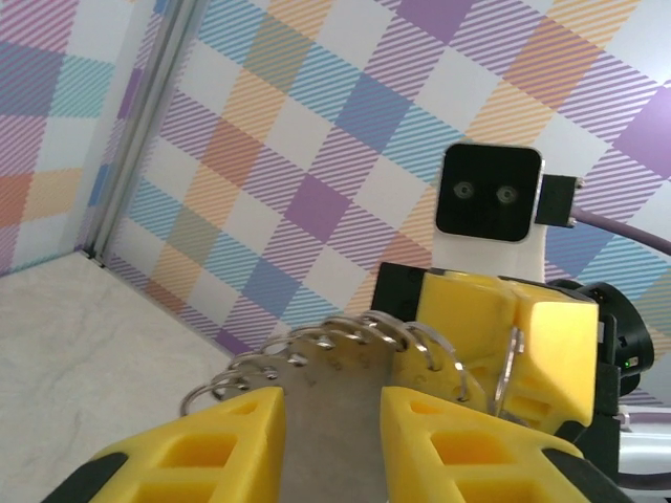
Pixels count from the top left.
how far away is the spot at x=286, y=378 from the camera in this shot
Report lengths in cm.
11.4 cm
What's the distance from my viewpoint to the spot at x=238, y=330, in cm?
79.9 cm
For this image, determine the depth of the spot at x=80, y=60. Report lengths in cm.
54.6 cm
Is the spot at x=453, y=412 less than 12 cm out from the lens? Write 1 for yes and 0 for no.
1
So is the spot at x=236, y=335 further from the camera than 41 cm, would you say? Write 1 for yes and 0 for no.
1
